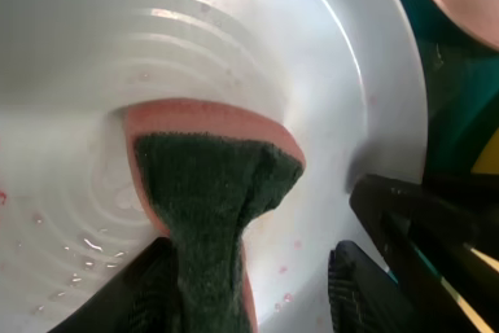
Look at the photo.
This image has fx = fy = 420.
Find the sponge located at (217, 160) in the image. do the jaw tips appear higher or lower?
lower
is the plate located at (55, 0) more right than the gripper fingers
no
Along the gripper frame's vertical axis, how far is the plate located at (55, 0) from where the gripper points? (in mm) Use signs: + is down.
-50
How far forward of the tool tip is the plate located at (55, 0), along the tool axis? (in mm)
41
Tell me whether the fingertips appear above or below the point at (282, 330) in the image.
above
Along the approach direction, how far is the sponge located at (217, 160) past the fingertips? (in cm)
2
